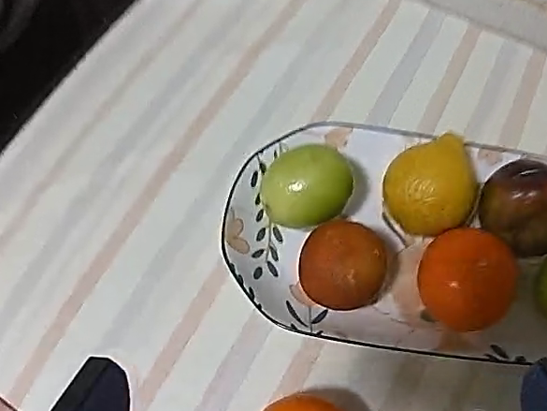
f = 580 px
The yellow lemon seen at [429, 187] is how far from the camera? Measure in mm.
approx. 349 mm
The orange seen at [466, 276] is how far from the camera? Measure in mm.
approx. 329 mm
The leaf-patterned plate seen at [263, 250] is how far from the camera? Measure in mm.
approx. 383 mm
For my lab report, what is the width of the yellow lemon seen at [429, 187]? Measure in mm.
approx. 60 mm
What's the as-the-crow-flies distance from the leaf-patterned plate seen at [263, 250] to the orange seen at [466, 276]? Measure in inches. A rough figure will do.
approx. 5 in
